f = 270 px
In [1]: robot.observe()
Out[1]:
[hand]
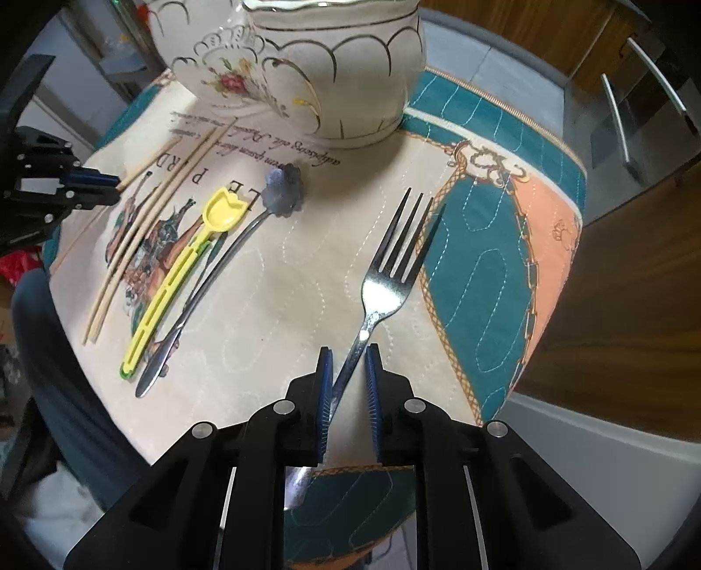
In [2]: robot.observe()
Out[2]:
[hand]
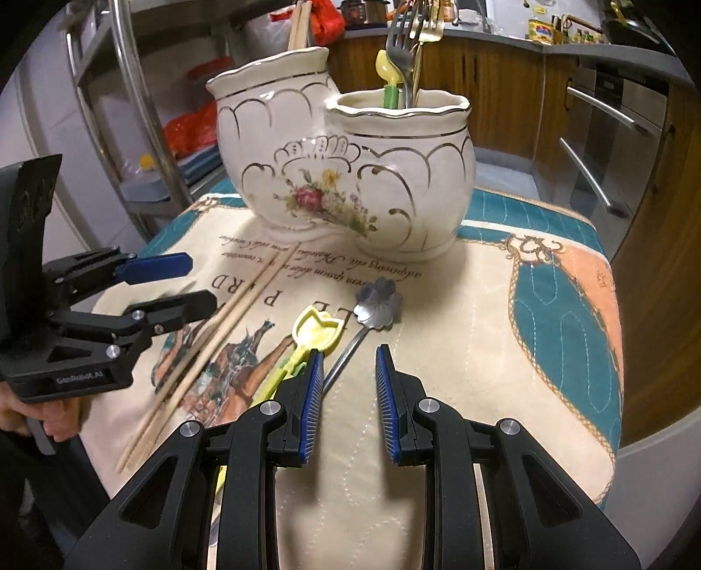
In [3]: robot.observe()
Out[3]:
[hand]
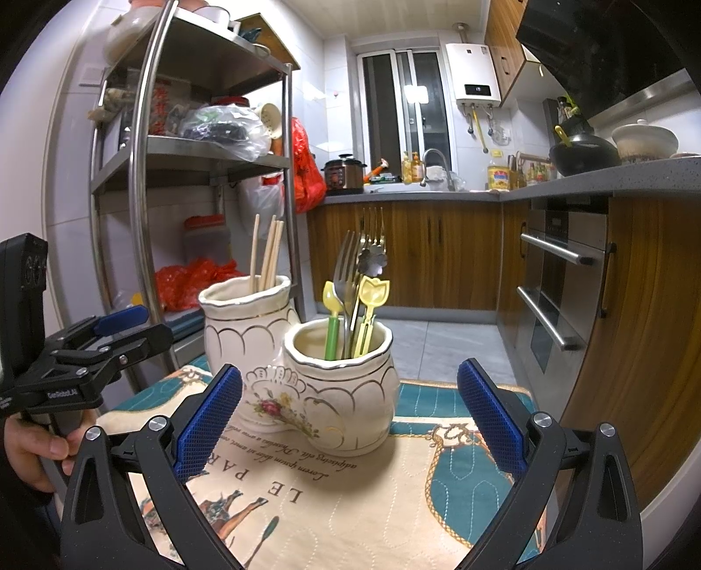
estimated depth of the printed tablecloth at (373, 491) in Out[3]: 158 mm
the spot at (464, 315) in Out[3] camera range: 1557 mm
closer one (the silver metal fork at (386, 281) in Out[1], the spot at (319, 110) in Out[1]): the spot at (319, 110) in Out[1]
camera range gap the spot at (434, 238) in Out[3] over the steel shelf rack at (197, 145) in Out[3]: 1035 mm
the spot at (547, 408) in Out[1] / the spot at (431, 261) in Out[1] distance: 279 mm
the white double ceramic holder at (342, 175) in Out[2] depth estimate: 133 mm
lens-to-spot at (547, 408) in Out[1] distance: 243 mm
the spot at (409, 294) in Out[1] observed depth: 132 mm
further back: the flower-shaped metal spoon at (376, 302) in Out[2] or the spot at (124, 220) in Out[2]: the spot at (124, 220) in Out[2]
